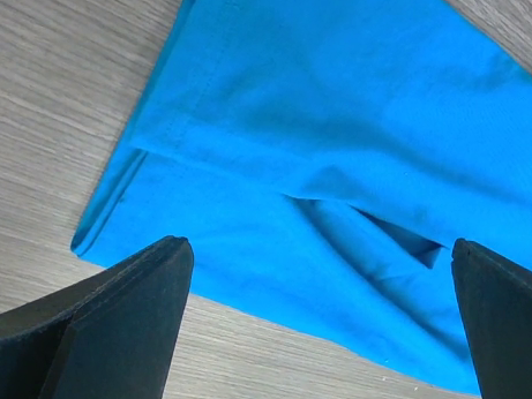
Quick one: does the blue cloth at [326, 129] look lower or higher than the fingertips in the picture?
In the picture, the blue cloth at [326, 129] appears higher than the fingertips.

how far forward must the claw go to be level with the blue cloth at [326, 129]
Still 3.2 in.

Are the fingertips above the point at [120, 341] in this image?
Yes.

